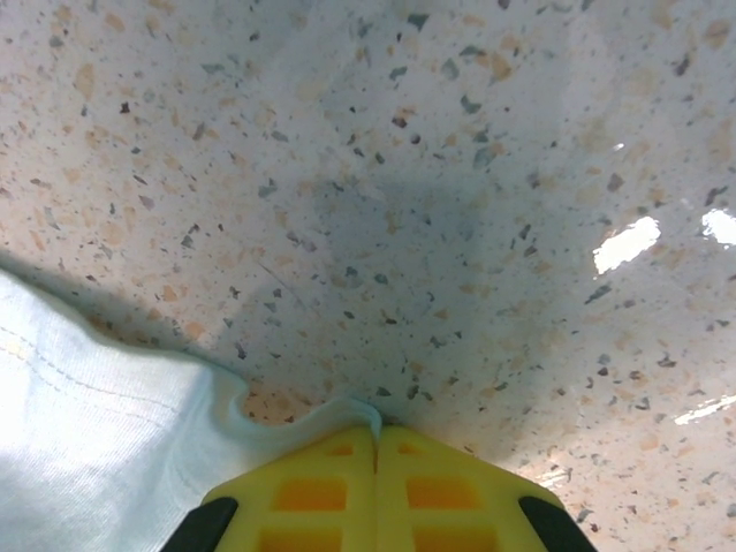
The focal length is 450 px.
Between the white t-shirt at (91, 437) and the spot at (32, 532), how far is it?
42 mm

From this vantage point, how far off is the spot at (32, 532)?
114 mm

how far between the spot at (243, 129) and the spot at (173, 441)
66 mm

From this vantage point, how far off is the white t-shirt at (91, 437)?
99 mm

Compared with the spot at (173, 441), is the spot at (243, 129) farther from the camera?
no

